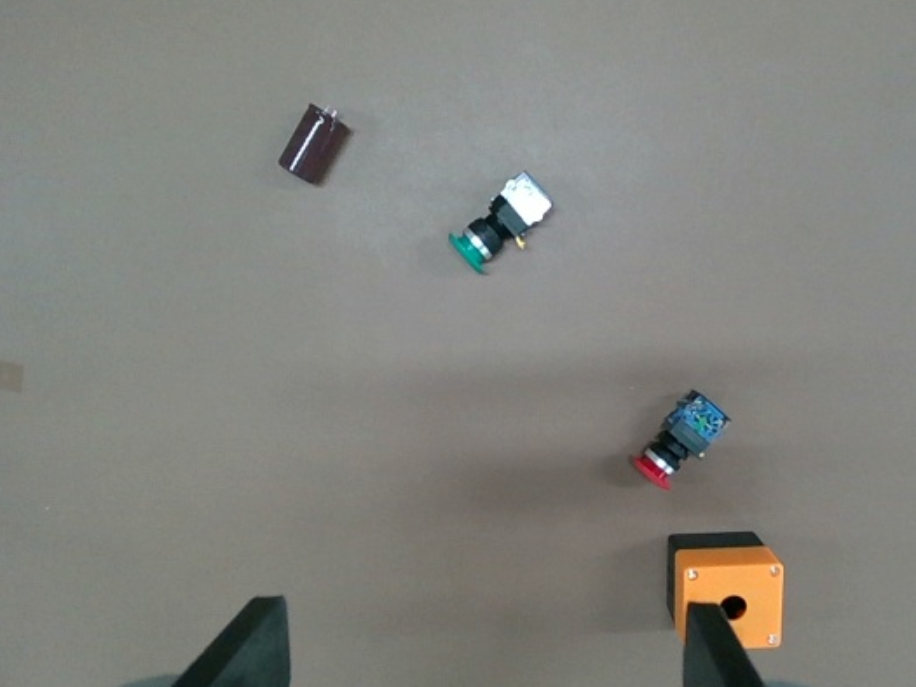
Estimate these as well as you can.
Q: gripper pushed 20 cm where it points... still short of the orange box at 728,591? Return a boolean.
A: true
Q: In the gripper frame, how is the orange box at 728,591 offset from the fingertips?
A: 16.2 cm right, 15.1 cm down and 33.7 cm forward
